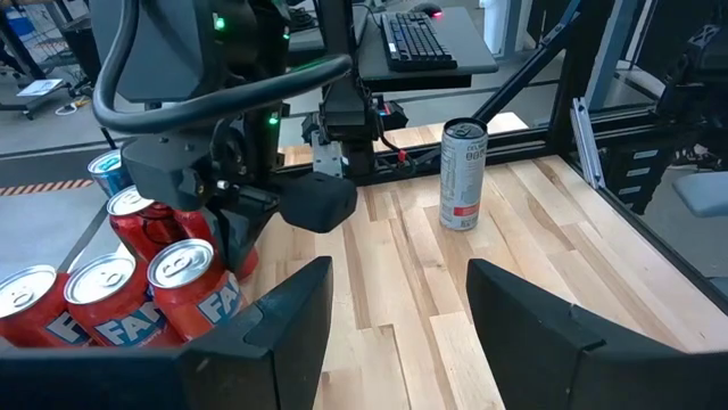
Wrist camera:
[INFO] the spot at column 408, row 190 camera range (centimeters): 62.9
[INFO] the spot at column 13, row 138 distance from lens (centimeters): 300.2
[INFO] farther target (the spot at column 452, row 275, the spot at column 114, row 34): spot at column 452, row 275
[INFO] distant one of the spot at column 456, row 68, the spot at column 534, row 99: spot at column 534, row 99
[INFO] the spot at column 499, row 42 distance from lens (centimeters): 331.5
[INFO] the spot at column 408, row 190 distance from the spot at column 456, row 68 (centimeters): 41.0
